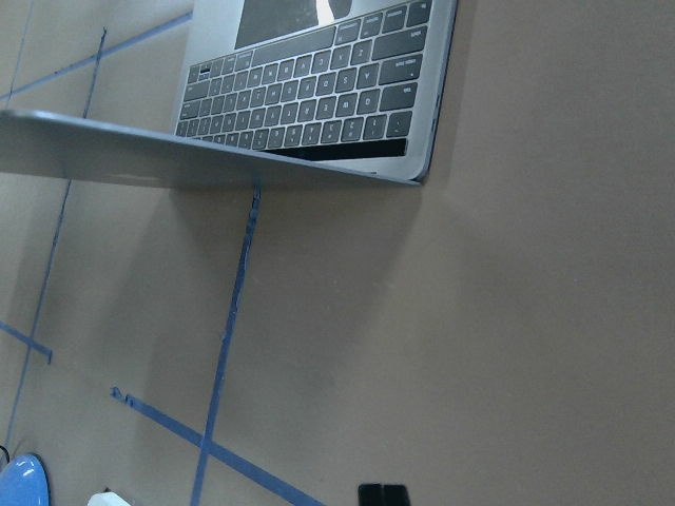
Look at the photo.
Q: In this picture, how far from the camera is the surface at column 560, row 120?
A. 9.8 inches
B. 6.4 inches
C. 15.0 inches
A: A.
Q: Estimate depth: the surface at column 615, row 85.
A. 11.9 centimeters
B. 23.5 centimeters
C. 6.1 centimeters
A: B.
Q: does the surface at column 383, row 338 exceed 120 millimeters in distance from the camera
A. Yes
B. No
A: A.
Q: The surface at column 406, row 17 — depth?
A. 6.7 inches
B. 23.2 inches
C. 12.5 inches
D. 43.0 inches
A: C.
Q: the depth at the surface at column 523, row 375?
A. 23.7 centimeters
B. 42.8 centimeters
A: A.
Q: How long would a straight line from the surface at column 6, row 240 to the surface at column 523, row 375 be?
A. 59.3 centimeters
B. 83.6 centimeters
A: B.
